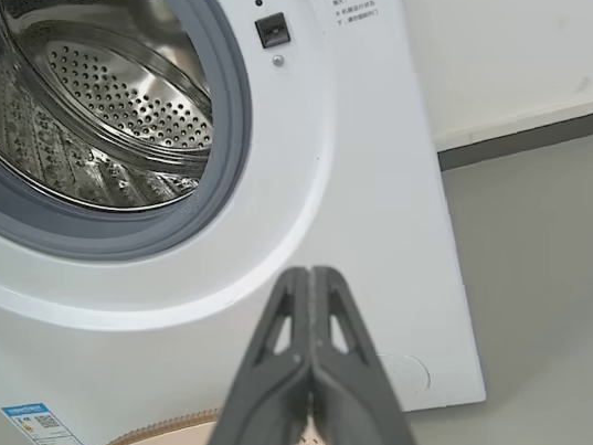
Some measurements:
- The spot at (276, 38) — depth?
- The camera is separated from the spot at (276, 38) by 42.4 centimetres.
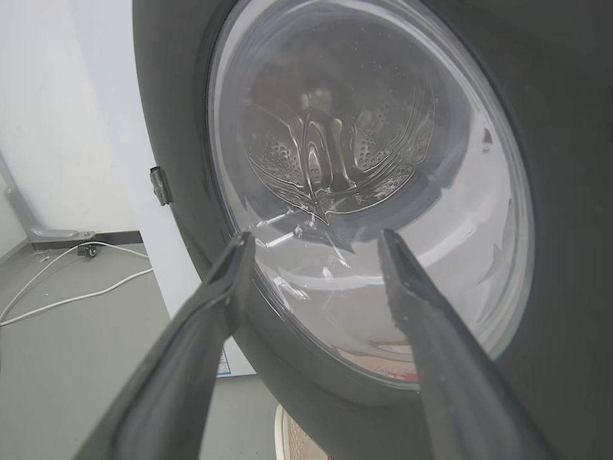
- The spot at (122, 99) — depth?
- The camera is separated from the spot at (122, 99) by 36.8 centimetres.
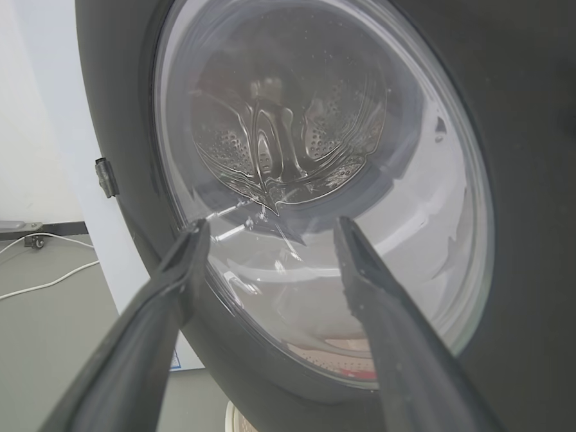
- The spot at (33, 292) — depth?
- The camera is separated from the spot at (33, 292) by 85.2 centimetres.
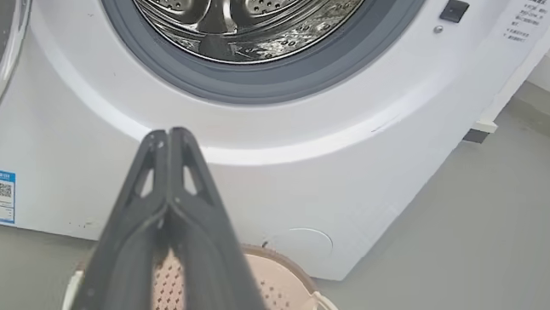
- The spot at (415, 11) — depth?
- The camera is separated from the spot at (415, 11) by 46.5 centimetres.
